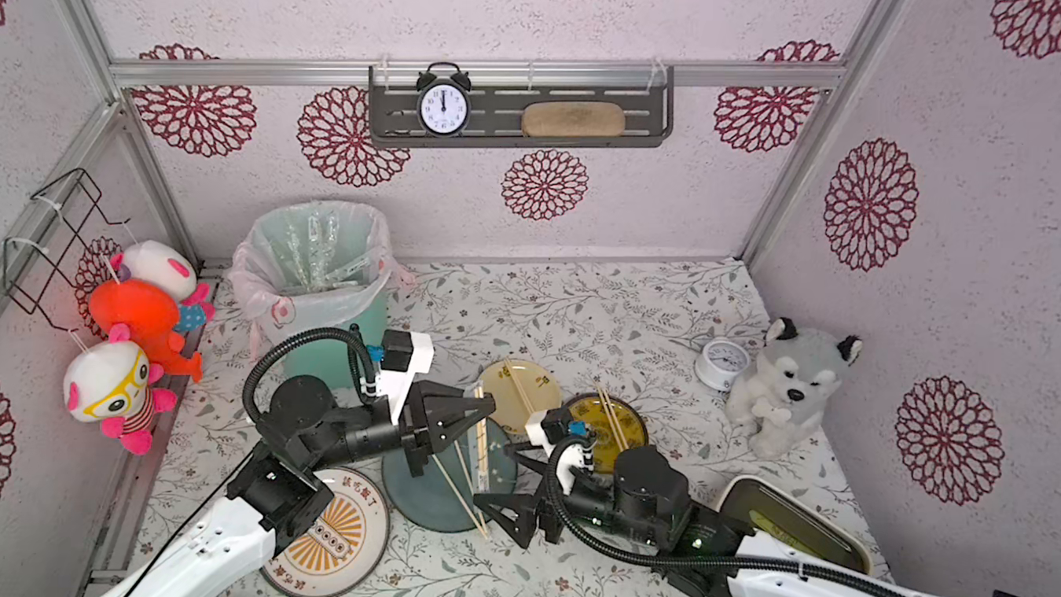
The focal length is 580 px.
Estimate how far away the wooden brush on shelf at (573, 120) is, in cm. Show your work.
Actual span ≈ 16.7 cm
Opposite edges: (521, 120), (625, 120)
Span in the image = 625 − 521 = 104 px
Depth = focal length × actual span ÷ span in the image = 580 × 16.7 ÷ 104 = 93.1 cm
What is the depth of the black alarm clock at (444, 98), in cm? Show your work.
Actual span ≈ 12.2 cm
Opposite edges: (444, 60), (444, 136)
Span in the image = 136 − 60 = 76 px
Depth = focal length × actual span ÷ span in the image = 580 × 12.2 ÷ 76 = 93.1 cm
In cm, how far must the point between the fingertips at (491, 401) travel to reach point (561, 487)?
12.9
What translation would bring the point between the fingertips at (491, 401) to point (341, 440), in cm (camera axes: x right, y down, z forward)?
-15.4, 3.3, -3.8
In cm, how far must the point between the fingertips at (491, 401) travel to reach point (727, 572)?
27.5
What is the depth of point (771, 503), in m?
0.84
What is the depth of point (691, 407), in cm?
102.0
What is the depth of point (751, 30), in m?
0.91
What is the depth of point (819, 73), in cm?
95.3
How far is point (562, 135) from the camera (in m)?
0.92
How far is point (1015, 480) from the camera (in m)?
0.70
